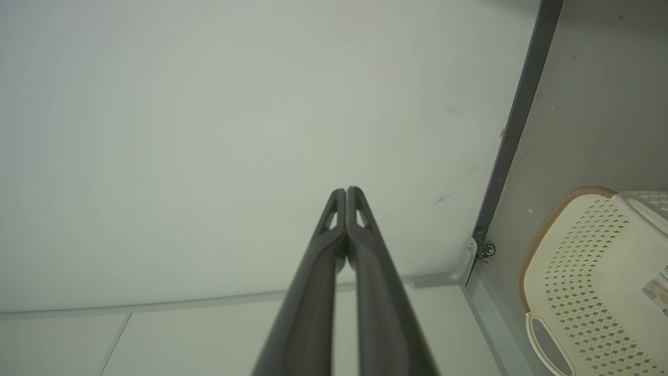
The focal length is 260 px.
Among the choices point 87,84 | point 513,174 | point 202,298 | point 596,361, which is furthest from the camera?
point 202,298

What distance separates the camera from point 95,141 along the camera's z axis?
52.6 centimetres

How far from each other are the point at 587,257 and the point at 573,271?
3.6 cm

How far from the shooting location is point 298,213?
0.699 meters

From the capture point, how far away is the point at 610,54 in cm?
38.1

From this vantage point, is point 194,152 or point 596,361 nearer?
point 596,361

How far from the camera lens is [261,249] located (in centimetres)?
77.0

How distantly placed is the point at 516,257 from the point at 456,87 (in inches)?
18.63

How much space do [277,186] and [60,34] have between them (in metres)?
0.476

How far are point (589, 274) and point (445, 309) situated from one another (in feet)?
1.412

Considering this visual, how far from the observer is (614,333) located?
38.9 cm

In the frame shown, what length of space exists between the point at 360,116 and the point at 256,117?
8.52 inches

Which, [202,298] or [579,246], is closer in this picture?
[579,246]

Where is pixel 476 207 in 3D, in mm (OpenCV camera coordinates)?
(414, 61, 740)

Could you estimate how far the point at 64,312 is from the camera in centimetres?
84.6

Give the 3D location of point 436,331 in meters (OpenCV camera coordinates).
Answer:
(0.304, 0.425, 0.745)

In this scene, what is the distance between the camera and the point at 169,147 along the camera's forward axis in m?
0.552

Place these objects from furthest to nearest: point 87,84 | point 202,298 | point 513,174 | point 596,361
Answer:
point 202,298
point 513,174
point 87,84
point 596,361

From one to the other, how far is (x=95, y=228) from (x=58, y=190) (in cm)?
12.8

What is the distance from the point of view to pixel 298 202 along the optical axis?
2.218 feet

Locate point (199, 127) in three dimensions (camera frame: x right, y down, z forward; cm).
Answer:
(-27.4, -12.2, 53.2)

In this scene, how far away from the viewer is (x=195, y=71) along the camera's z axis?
18.43 inches
